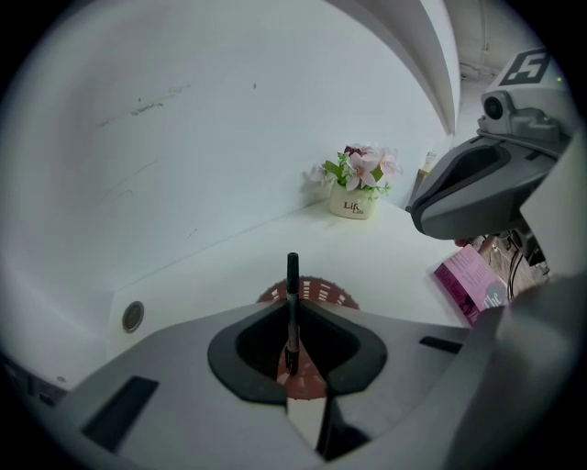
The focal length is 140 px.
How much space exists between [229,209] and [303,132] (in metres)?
0.23

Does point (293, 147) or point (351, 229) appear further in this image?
point (351, 229)

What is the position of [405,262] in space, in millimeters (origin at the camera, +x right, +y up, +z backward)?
(228, -61, -233)

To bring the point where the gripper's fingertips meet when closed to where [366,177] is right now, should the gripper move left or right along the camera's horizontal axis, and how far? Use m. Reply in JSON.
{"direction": "right", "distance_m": 0.126}

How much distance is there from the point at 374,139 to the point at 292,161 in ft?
1.19

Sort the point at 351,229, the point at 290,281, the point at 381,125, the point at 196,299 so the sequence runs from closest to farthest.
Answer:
the point at 290,281 → the point at 196,299 → the point at 351,229 → the point at 381,125

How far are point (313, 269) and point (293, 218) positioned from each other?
0.520ft

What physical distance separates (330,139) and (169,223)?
0.42 metres

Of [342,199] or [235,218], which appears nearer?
[235,218]

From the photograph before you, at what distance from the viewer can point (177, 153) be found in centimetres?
16.8

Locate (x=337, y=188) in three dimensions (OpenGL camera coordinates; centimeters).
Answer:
(10.8, 10.8, -32.0)

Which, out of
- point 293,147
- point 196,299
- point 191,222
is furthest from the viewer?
point 293,147

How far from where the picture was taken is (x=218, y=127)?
0.18m

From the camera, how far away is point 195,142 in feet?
0.58

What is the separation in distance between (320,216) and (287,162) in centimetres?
15.6

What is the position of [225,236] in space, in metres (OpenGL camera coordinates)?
(-0.157, -0.008, -0.300)

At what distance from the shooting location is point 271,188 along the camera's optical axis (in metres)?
0.30

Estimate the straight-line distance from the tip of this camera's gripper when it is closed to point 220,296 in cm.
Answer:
17.3

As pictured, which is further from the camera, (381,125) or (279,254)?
(381,125)

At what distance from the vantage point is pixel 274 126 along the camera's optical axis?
0.757 feet

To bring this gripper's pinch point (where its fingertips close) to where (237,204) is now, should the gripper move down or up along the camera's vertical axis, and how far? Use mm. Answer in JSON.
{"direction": "up", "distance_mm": 114}

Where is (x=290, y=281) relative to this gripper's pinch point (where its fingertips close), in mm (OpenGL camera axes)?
(-10, 17, 9)

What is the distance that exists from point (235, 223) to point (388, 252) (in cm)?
34.0

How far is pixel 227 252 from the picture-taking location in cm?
27.6

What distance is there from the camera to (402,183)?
0.80 metres

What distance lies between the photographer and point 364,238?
29.1cm

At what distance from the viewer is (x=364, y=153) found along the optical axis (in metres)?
0.23
